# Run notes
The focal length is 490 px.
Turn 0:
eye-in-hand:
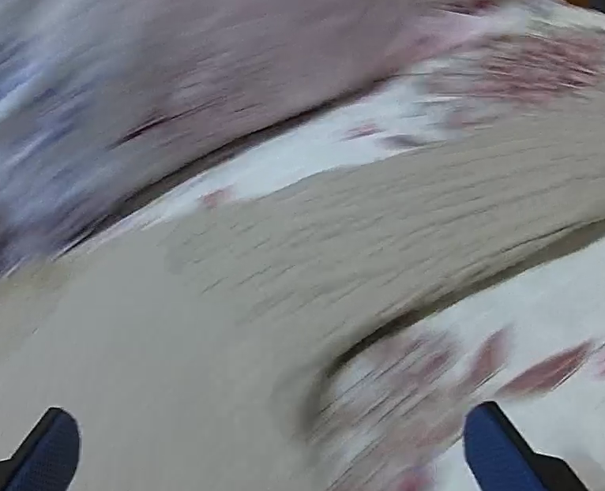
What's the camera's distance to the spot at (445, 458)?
164 mm
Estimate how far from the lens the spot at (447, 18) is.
405 mm
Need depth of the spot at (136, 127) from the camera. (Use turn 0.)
345 mm
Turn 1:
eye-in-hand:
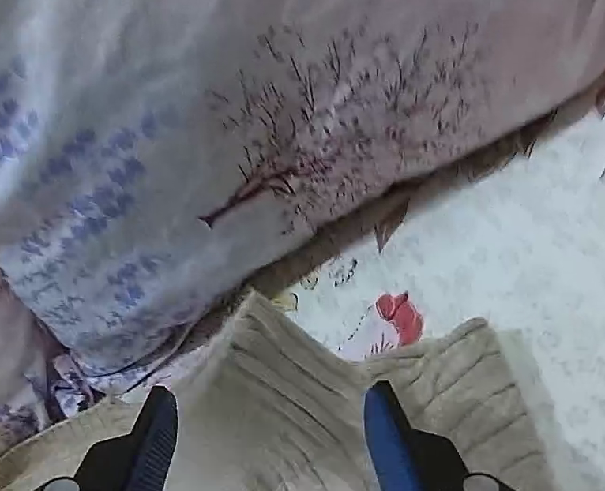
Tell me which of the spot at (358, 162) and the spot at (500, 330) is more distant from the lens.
the spot at (358, 162)
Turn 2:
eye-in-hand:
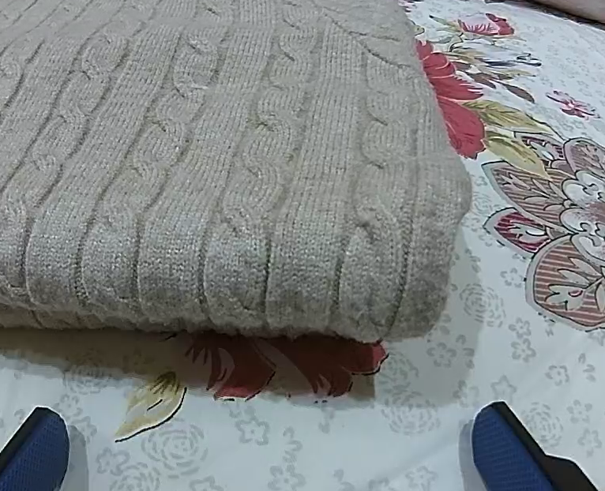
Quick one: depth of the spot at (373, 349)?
123 mm
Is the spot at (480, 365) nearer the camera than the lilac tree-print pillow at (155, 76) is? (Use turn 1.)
yes
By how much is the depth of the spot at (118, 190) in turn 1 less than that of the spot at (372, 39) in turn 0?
149 mm
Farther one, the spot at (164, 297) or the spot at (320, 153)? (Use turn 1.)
the spot at (164, 297)
